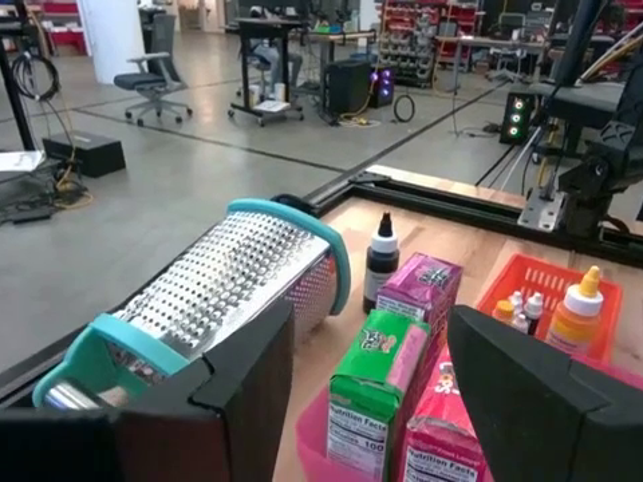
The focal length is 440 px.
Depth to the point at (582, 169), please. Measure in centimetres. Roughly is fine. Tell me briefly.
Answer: The point at (582, 169) has a depth from the camera of 57 centimetres.
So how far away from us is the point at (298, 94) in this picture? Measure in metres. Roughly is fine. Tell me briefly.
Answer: From the viewpoint of this photo, the point at (298, 94) is 5.07 metres away.
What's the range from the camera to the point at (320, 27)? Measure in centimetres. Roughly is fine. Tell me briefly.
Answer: The point at (320, 27) appears at a camera distance of 480 centimetres.
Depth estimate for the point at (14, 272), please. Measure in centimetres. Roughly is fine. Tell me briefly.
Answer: From the viewpoint of this photo, the point at (14, 272) is 210 centimetres away.
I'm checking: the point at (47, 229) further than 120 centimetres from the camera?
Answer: yes
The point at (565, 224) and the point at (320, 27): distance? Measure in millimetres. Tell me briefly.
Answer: Between the point at (565, 224) and the point at (320, 27), the distance is 4804 millimetres.
